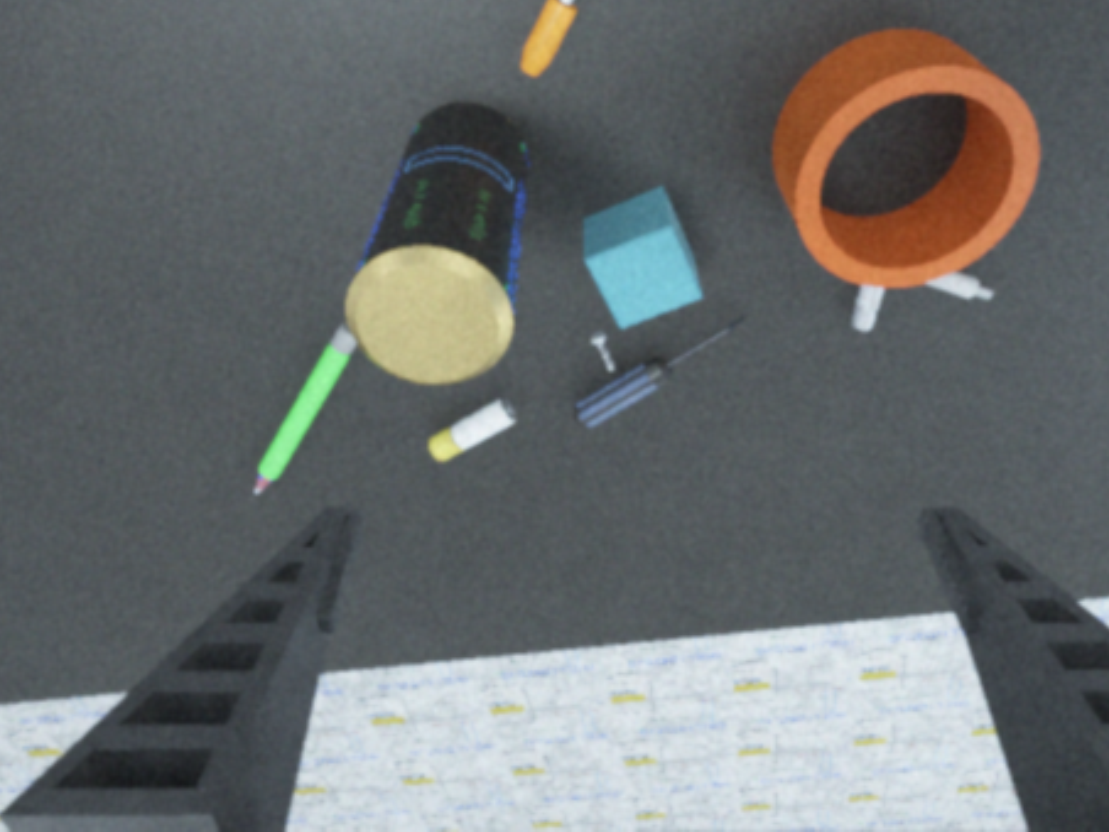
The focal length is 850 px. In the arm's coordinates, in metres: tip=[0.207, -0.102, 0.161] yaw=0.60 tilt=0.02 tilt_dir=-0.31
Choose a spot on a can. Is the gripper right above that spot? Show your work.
Can: at (445, 249)
Going straight down, the gripper lands at: (601, 77)
Error right in the picture ≈ -0.051 m
Error up in the picture ≈ -0.010 m
Picture right, in the arm's axes = (cos(yaw), sin(yaw)) = (cos(0.60), sin(0.60)) = (0.825, 0.565)
Picture up, in the arm's axes = (-sin(yaw), cos(yaw)) = (-0.565, 0.825)
Move = error right × picture right + error up × picture up = -0.051 × (0.825, 0.565) + (-0.010) × (-0.565, 0.825) = (-0.036, -0.037) m
Goal = tip + move = (0.207, -0.102) + (-0.036, -0.037) = (0.171, -0.139) m
Distance to move = √((-0.036)² + (-0.037)²) = 0.052 m
Lined up (within 0.02 m)? 0.052 ≥ 0.02, so no
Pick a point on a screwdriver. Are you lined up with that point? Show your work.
Screwdriver: at (636, 384)
Going straight down, the gripper lands at: (601, 77)
Error right in the picture ≈ 0.019 m
Error up in the picture ≈ -0.153 m
Picture right, in the arm's axes = (cos(yaw), sin(yaw)) = (cos(0.60), sin(0.60)) = (0.825, 0.565)
Picture up, in the arm's axes = (-sin(yaw), cos(yaw)) = (-0.565, 0.825)
Move = error right × picture right + error up × picture up = 0.019 × (0.825, 0.565) + (-0.153) × (-0.565, 0.825) = (0.102, -0.115) m
Goal = tip + move = (0.207, -0.102) + (0.102, -0.115) = (0.309, -0.217) m
Distance to move = √(0.102² + (-0.115)²) = 0.154 m
Lined up (within 0.02 m)? 0.154 ≥ 0.02, so no
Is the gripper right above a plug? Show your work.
Plug: at (550, 28)
Going straight down, the gripper lands at: (601, 77)
Error right in the picture ≈ -0.021 m
Error up in the picture ≈ 0.023 m
Picture right, in the arm's axes = (cos(yaw), sin(yaw)) = (cos(0.60), sin(0.60)) = (0.825, 0.565)
Picture up, in the arm's axes = (-sin(yaw), cos(yaw)) = (-0.565, 0.825)
Move = error right × picture right + error up × picture up = -0.021 × (0.825, 0.565) + 0.023 × (-0.565, 0.825) = (-0.030, 0.007) m
Goal = tip + move = (0.207, -0.102) + (-0.030, 0.007) = (0.177, -0.095) m
Distance to move = √((-0.030)² + 0.007²) = 0.031 m
Lined up (within 0.02 m)? 0.031 ≥ 0.02, so no
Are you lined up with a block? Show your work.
Block: at (641, 258)
Going straight down, the gripper lands at: (601, 77)
Error right in the picture ≈ 0.016 m
Error up in the picture ≈ -0.065 m
Picture right, in the arm's axes = (cos(yaw), sin(yaw)) = (cos(0.60), sin(0.60)) = (0.825, 0.565)
Picture up, in the arm's axes = (-sin(yaw), cos(yaw)) = (-0.565, 0.825)
Move = error right × picture right + error up × picture up = 0.016 × (0.825, 0.565) + (-0.065) × (-0.565, 0.825) = (0.050, -0.045) m
Goal = tip + move = (0.207, -0.102) + (0.050, -0.045) = (0.257, -0.147) m
Distance to move = √(0.050² + (-0.045)²) = 0.067 m
Lined up (within 0.02 m)? 0.067 ≥ 0.02, so no
